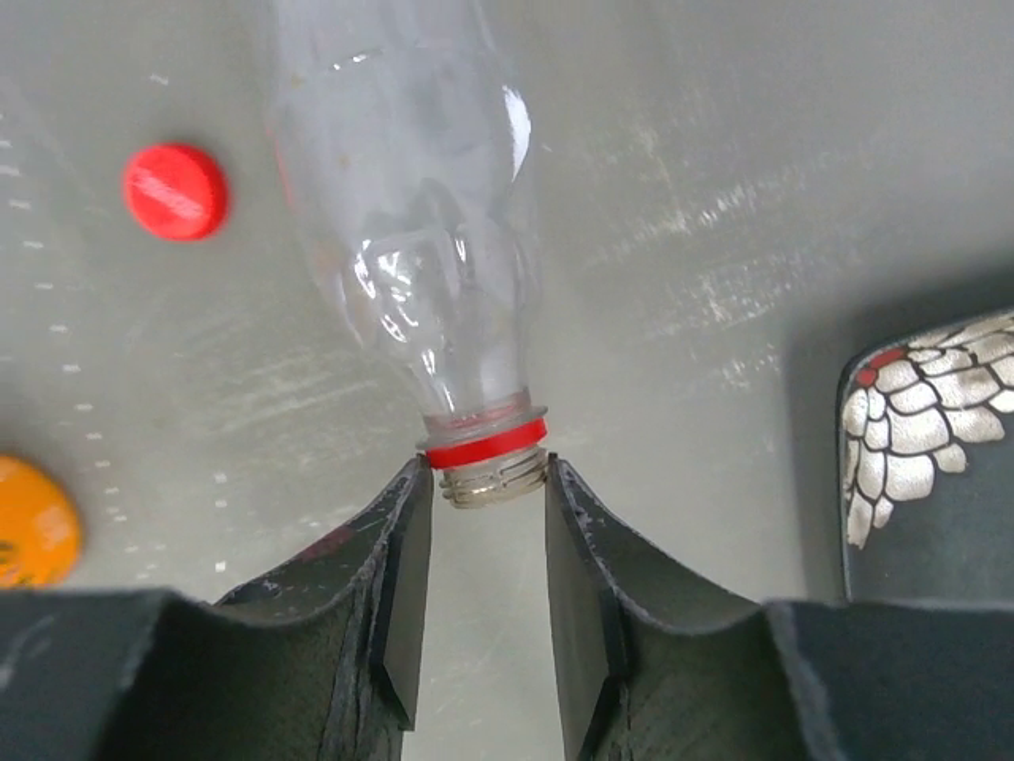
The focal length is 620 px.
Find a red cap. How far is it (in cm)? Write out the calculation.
Location: (175, 183)
Endpoints: (124, 192), (227, 192)
Span in the image = 227 - 124 = 103 px
Real span ~ 3.1 cm
Depth = focal length * real span / span in the image = 620 * 3.1 / 103 = 18.7 cm
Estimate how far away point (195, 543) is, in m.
0.249
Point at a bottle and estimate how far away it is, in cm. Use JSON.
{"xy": [400, 126], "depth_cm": 13.6}
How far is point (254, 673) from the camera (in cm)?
3.1
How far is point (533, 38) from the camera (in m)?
0.183
